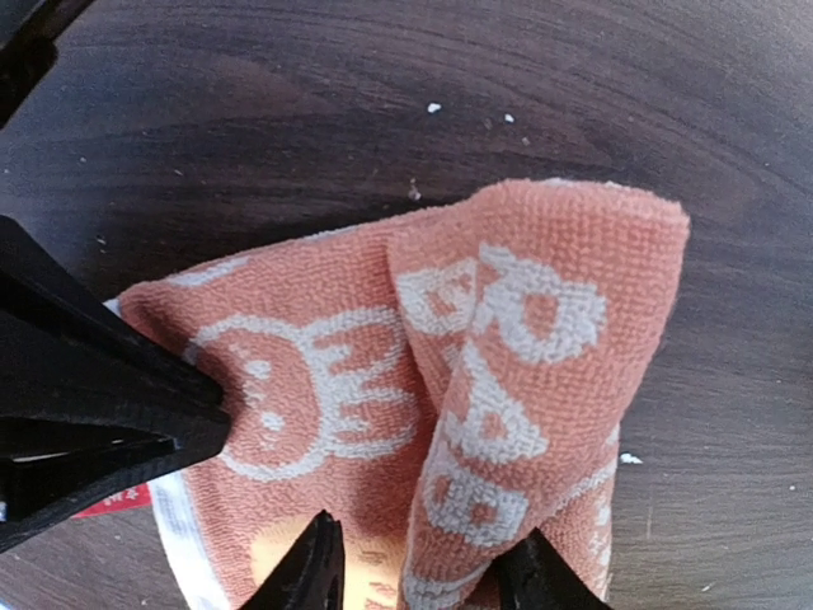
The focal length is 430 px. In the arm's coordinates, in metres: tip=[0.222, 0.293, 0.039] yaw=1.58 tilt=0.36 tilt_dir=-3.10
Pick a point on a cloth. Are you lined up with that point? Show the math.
Cloth: pixel (430, 369)
Where the gripper would land: (419, 533)
Gap right in the picture ≈ 0.003 m
Gap up in the picture ≈ 0.040 m
Picture right, in the arm's axes = (cos(yaw), sin(yaw)) = (cos(1.58), sin(1.58)) = (-0.009, 1.000)
Picture up, in the arm's axes = (-sin(yaw), cos(yaw)) = (-1.000, -0.009)
Move = gap right × picture right + gap up × picture up = 0.003 × (-0.009, 1.000) + 0.040 × (-1.000, -0.009) = (-0.040, 0.003) m
New position = tip + move = (0.222, 0.293) + (-0.040, 0.003) = (0.182, 0.296) m
Distance to move = √((-0.040)² + 0.003²) = 0.040 m
Lined up (within 0.02 m)? 0.040 ≥ 0.02, so no
